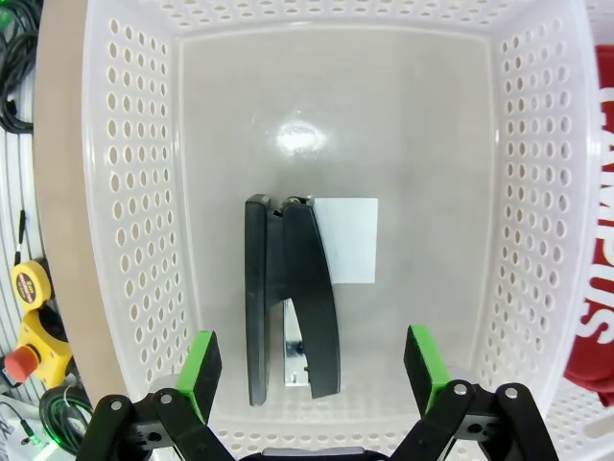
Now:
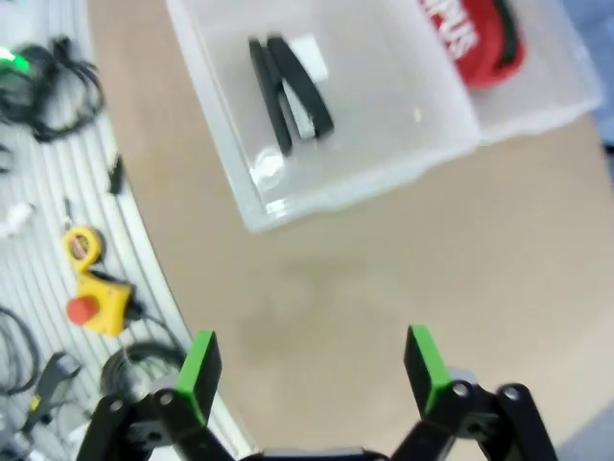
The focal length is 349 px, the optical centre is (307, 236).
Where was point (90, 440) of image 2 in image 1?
on the gripper
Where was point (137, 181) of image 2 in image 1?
[66, 315]
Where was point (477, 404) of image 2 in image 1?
on the gripper
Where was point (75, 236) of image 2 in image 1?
[22, 275]
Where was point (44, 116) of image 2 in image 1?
[16, 95]
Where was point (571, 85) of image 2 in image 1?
out of view
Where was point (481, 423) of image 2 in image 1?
on the gripper
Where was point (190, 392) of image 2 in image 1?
on the gripper
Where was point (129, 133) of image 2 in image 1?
[59, 247]
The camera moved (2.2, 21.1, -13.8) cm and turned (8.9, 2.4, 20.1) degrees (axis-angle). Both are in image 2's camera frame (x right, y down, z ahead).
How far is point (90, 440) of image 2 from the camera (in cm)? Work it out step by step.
Same point in image 1: it moves with the camera, so can't triangulate
Depth ≈ 7.2 cm
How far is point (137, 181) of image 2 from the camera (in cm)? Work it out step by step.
Same point in image 1: (66, 315)
Lens distortion: too large to triangulate
Depth ≈ 33.4 cm
